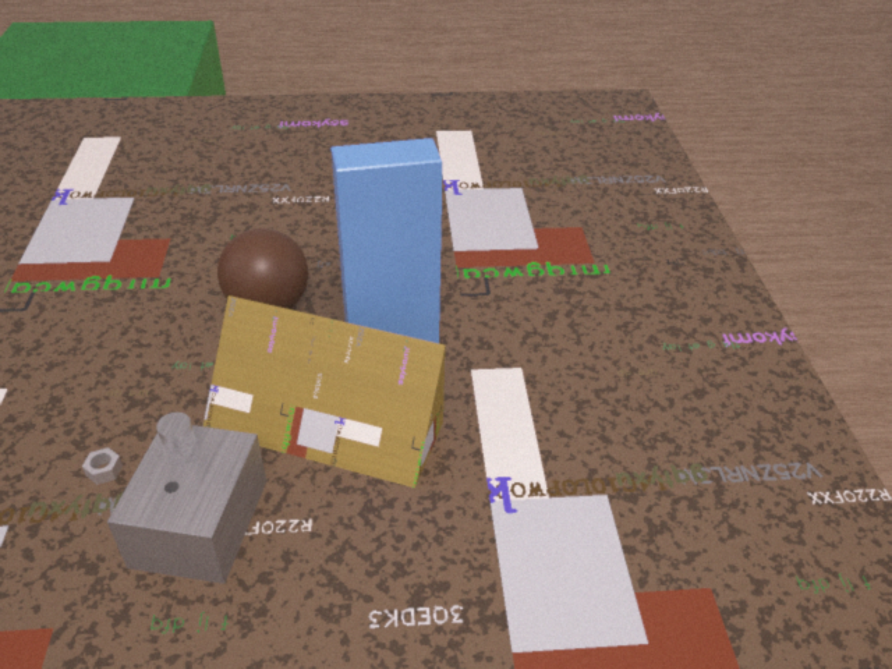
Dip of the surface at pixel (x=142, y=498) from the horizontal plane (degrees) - 0°
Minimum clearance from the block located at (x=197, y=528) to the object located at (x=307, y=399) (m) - 0.021 meters
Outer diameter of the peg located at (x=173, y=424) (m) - 0.015 meters
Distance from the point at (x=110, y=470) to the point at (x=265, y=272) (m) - 0.144 meters
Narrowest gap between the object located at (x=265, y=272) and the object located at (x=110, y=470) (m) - 0.117 meters
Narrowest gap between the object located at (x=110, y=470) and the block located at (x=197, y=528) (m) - 0.029 meters
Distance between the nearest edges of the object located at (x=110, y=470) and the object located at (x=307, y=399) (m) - 0.045 meters
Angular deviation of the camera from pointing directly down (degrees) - 48°
